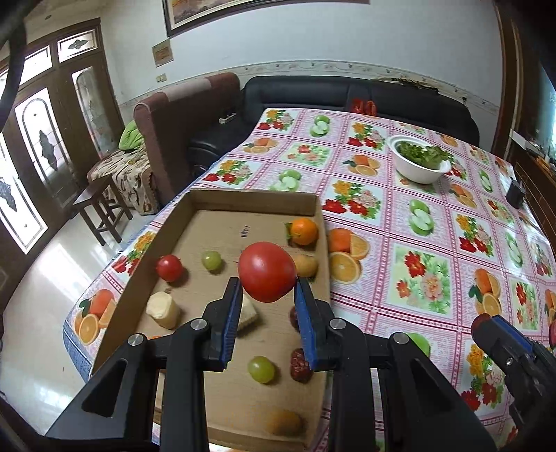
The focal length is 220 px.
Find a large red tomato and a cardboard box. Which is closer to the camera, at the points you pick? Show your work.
Large red tomato: pixel (267, 270), depth ≈ 10.8 cm
Cardboard box: pixel (254, 200), depth ≈ 31.3 cm
Compare the depths: 10.8 < 31.3
Answer: large red tomato
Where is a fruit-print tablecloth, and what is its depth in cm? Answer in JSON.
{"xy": [434, 243], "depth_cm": 24.7}
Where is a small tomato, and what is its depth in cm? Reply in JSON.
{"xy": [169, 268], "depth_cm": 22.5}
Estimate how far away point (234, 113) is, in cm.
152.3
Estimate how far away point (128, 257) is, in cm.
27.7
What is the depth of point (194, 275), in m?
0.246
